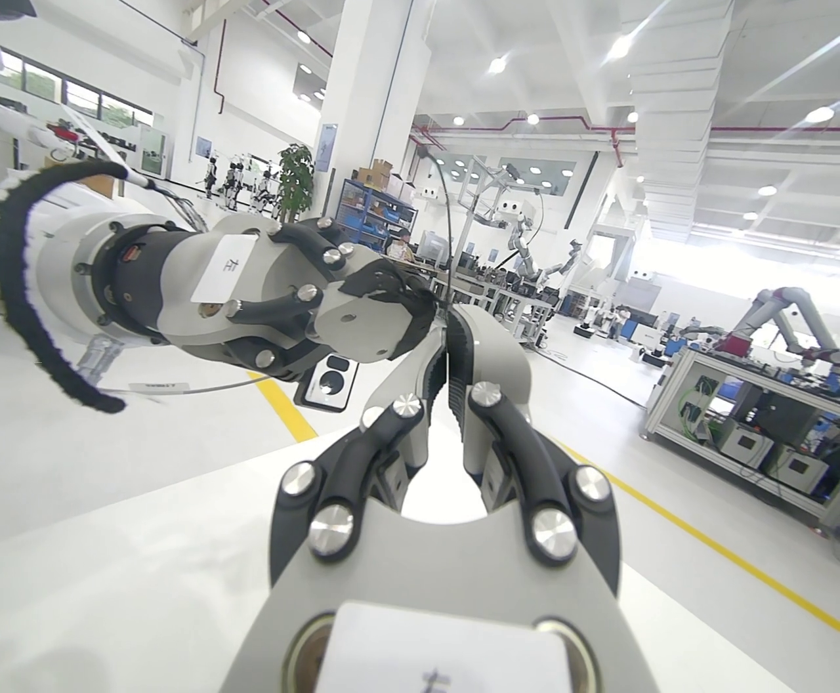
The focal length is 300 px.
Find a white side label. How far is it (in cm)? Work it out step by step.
Position in the image: (217, 285)
Endpoints: (208, 303), (241, 235)
Size in pixels = √((241 − 208)² + (303 − 235)²) = 76 px
Actual size ≈ 3.6 cm
Depth = focal length × actual size / size in pixels = 300 × 3.6 / 76 = 14.2 cm
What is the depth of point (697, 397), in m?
2.307
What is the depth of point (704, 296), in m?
5.061
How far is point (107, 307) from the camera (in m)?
0.145
